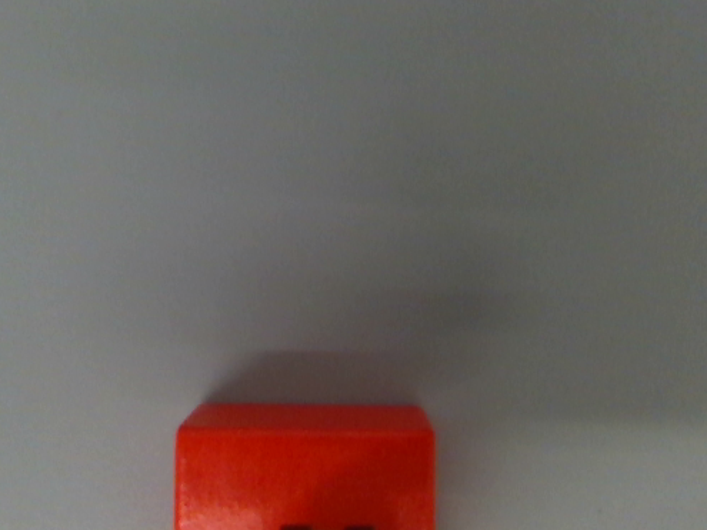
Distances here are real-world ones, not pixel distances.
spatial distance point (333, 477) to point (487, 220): 2 inches
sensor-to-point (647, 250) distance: 6 inches
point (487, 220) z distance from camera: 6 inches
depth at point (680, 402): 7 inches
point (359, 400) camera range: 6 inches
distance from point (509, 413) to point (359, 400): 1 inch
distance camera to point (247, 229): 6 inches
